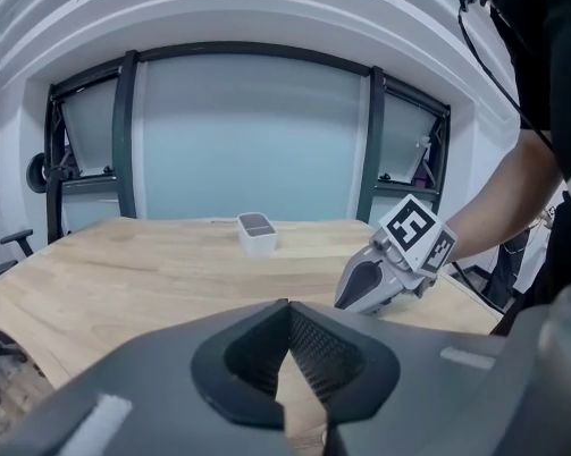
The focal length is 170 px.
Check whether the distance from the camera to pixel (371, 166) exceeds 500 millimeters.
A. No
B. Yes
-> B. Yes
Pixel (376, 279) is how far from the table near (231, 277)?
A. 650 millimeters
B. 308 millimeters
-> B. 308 millimeters
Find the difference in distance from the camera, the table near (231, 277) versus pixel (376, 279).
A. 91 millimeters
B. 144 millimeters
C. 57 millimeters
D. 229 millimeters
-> B. 144 millimeters
